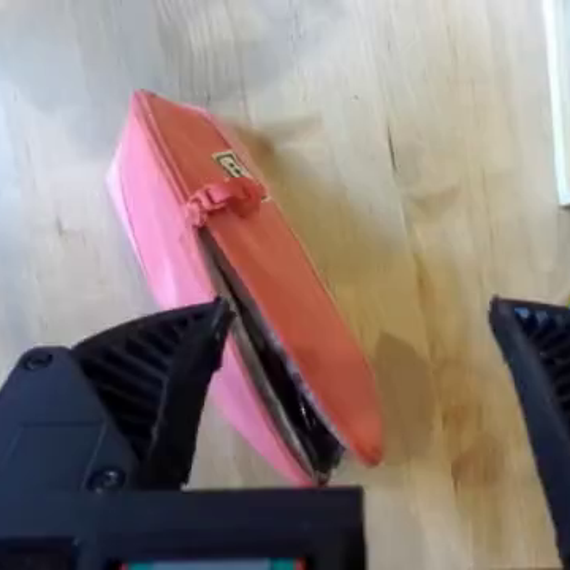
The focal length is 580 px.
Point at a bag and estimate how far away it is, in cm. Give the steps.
Position in the image: (239, 271)
Edges: (130, 105), (338, 459)
Size in pixels = sqrt((338 - 130)^2 + (459 - 105)^2) = 411 px
Physical size ≈ 20.7 cm
Depth = focal length * physical size / size in pixels = 580 * 20.7 / 411 = 29.2 cm
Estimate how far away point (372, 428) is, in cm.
29.2
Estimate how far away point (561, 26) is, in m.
0.43
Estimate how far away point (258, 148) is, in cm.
37.0
